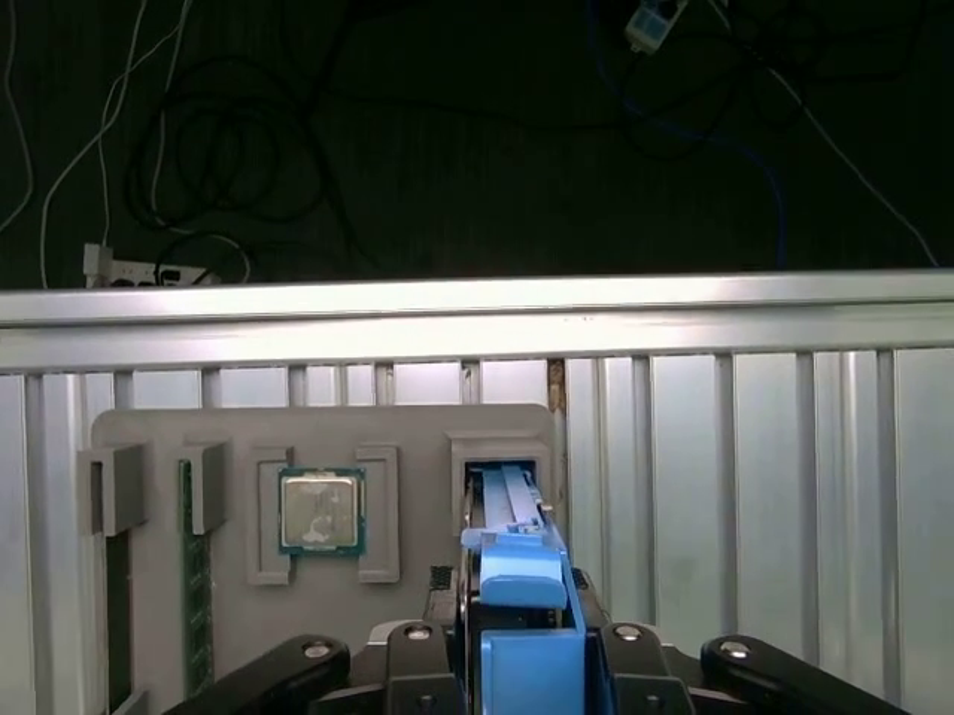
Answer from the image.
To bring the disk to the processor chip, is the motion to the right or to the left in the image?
left

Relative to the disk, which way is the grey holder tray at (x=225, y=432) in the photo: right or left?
left

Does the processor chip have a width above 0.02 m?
yes

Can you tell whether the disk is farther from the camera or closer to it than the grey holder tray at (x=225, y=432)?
closer

